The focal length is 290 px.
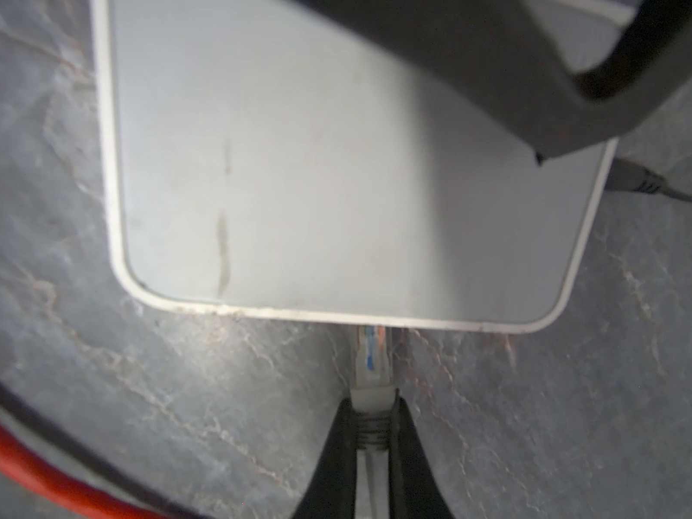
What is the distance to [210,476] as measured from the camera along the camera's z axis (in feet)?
0.346

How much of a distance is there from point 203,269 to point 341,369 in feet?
0.176

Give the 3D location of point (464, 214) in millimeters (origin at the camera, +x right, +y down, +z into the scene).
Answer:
(27, -9, 63)

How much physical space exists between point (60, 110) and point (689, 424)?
24.5 centimetres

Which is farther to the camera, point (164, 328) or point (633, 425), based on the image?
point (633, 425)

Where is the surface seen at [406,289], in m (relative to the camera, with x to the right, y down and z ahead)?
(0.014, 0.006, 0.067)

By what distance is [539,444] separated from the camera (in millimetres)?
114

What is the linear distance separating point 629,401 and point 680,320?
0.036 m

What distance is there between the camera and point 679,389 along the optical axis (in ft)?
0.367

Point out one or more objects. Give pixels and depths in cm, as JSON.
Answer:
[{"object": "plug", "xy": [370, 355], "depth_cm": 8.3}]

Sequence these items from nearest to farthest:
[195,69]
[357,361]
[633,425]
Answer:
[195,69], [357,361], [633,425]

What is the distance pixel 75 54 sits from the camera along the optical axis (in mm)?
69

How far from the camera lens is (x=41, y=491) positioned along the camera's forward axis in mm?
95

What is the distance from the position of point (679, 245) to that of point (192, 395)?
17.1 cm

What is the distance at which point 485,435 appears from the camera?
0.110 metres

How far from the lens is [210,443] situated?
0.102 m

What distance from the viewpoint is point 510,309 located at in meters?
0.071

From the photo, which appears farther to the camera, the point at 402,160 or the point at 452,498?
the point at 452,498
